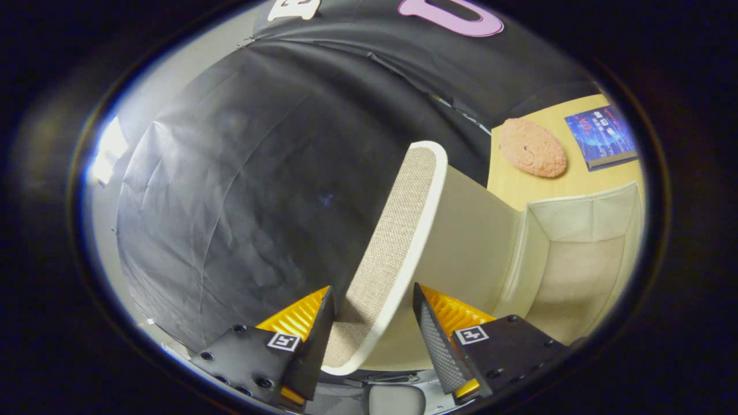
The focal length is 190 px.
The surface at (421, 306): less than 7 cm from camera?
no
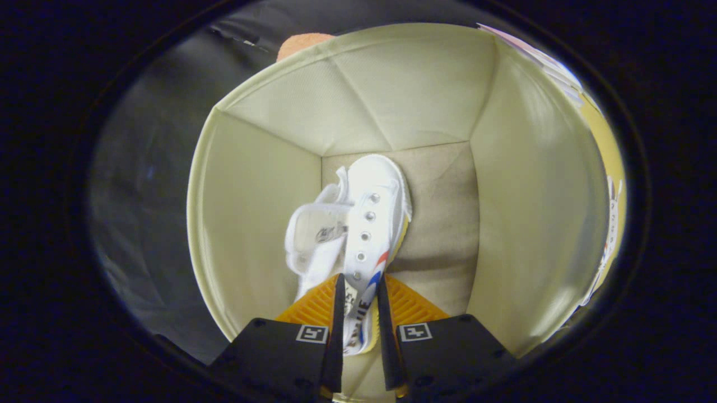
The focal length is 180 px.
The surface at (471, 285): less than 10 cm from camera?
no
